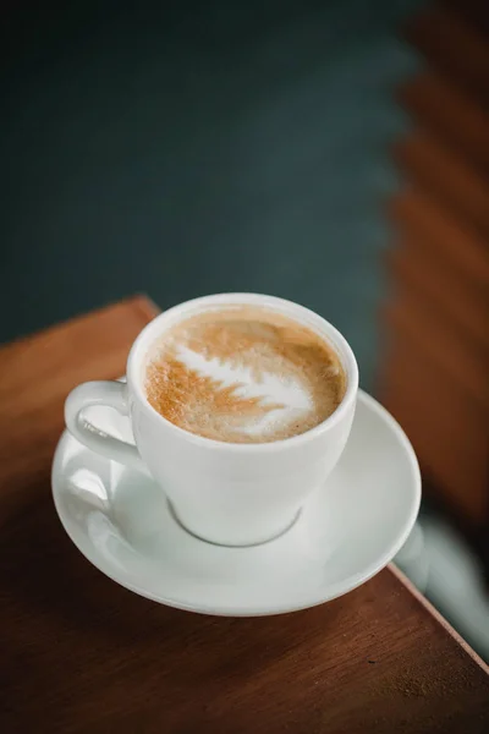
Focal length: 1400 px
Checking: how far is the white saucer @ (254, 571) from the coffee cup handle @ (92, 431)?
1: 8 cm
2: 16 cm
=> 1
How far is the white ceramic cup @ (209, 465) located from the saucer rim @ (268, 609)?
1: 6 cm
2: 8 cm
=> 1
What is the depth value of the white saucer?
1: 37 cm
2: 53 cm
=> 2
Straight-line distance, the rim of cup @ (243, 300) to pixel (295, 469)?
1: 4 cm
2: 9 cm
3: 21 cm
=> 2
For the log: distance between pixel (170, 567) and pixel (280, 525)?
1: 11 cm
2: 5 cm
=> 2
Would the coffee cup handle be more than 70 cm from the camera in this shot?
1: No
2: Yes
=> 1
